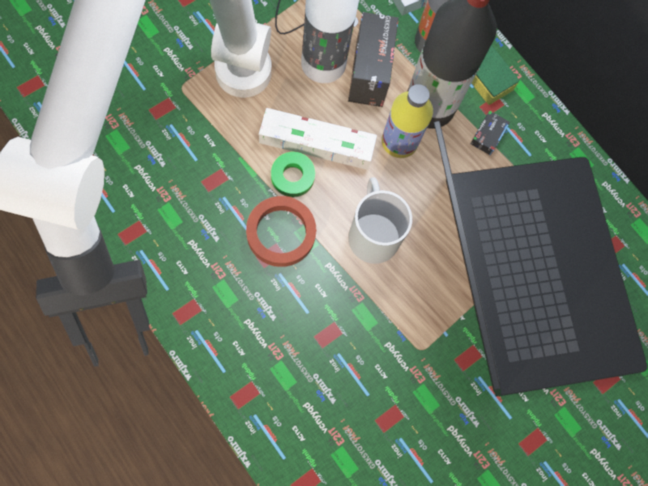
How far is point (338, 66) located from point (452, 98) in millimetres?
196

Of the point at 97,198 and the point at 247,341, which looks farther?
the point at 247,341

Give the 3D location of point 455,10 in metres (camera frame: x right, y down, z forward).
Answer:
(0.173, -0.305, 0.973)

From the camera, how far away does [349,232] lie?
3.738ft

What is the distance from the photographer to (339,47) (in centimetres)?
113.4

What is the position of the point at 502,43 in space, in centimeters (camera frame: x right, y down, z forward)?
(30.9, -34.5, 128.2)

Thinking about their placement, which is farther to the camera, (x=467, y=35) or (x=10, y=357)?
(x=10, y=357)

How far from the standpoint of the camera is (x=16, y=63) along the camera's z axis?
120.6 centimetres

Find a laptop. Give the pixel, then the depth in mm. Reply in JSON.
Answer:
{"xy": [543, 274], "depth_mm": 1149}

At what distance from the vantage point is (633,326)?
113.6 cm

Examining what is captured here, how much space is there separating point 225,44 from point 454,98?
354 millimetres

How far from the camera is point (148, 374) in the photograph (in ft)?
5.572

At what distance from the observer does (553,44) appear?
60.08 inches

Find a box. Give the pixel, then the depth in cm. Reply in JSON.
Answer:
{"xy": [490, 133], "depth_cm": 120.3}

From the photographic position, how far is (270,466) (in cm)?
105.3

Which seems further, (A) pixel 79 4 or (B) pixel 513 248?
(B) pixel 513 248

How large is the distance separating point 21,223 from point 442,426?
118.0 cm

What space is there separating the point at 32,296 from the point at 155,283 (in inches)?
29.54

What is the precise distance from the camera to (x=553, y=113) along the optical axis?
124.9 cm
